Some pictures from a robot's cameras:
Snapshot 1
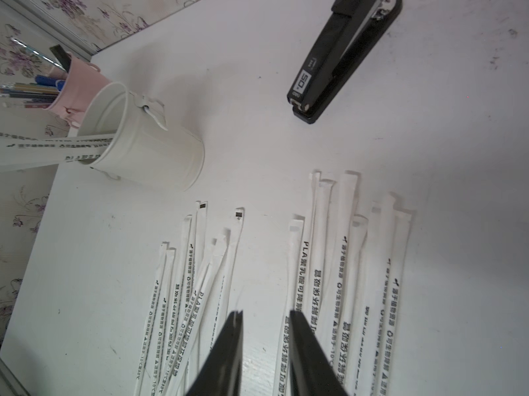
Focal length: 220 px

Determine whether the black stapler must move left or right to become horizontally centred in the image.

left

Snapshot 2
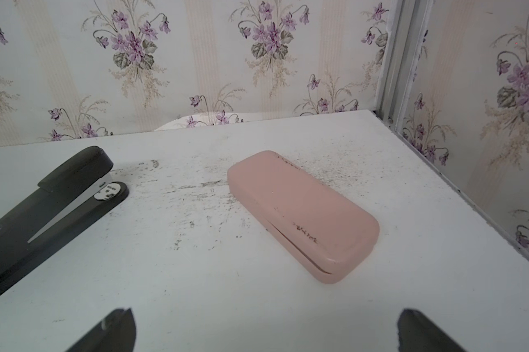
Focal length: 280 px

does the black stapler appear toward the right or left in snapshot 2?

left

